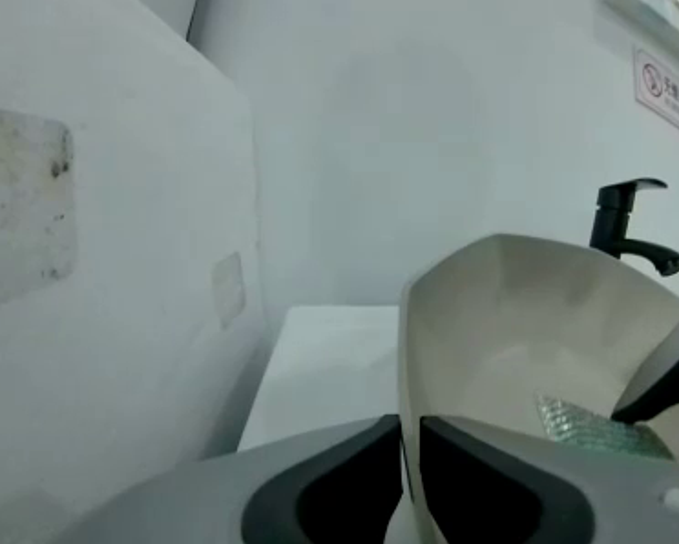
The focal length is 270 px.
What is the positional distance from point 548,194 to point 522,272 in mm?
182

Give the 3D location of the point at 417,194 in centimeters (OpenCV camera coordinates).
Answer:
(8.8, -9.2, 30.7)

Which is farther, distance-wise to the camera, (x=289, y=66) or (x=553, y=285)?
(x=289, y=66)

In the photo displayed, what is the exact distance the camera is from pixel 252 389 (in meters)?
0.28

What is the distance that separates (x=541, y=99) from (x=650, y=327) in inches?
12.36

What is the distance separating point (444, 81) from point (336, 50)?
13.0 centimetres

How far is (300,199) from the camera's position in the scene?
31.3cm

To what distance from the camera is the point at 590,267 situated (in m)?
0.19

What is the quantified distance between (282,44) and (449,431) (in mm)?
386

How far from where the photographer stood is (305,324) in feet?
0.95

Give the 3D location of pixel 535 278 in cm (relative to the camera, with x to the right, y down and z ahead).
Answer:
(17.6, 0.5, 20.8)

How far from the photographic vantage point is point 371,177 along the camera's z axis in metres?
0.30

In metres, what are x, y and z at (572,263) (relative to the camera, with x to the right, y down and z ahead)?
(0.214, -0.010, 0.199)

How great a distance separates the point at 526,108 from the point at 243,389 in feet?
1.53

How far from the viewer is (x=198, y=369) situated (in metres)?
0.19

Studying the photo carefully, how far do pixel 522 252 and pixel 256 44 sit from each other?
367 mm

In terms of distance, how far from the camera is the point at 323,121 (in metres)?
0.29

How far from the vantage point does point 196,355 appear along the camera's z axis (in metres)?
0.19

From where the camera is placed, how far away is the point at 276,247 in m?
0.33

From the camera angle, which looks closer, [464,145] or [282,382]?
[282,382]

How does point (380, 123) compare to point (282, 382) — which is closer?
point (282, 382)
